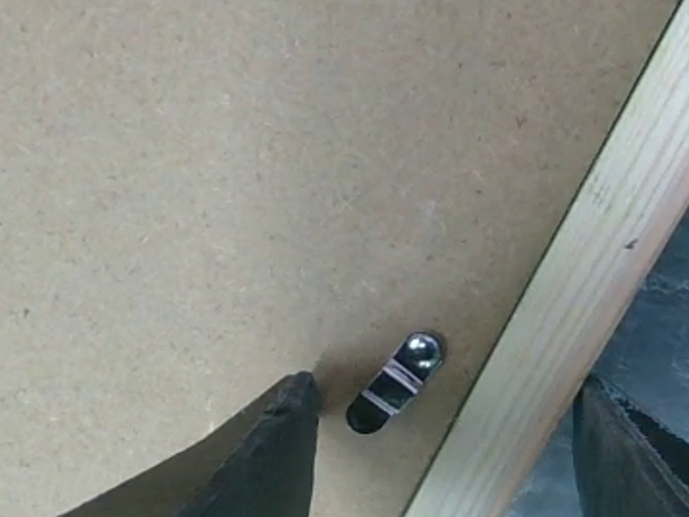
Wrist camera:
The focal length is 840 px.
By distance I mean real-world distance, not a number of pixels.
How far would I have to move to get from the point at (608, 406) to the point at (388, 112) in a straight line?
6.1 cm.
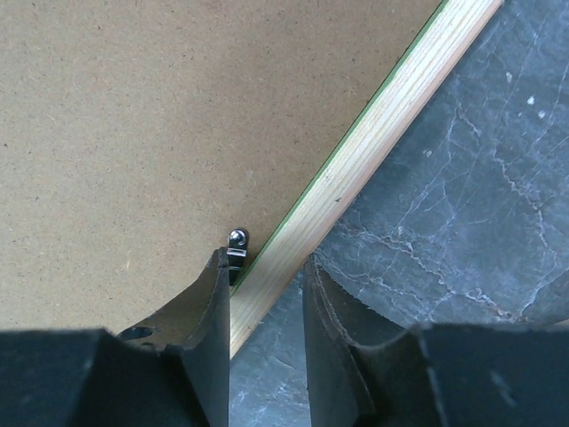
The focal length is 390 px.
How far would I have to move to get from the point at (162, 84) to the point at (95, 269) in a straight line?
7.5 cm.
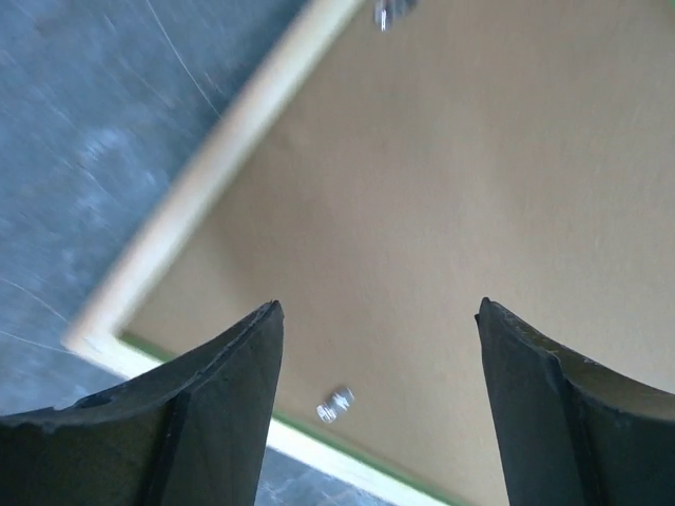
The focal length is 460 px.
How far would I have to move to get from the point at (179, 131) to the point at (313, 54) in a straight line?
7.2 cm.
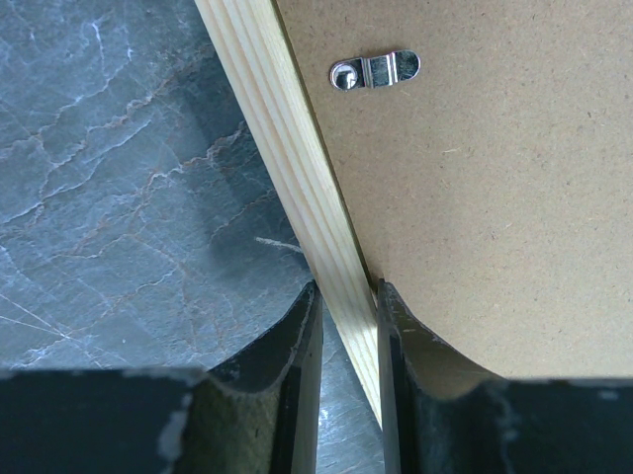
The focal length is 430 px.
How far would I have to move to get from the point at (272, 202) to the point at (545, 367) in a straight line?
15.3 cm.
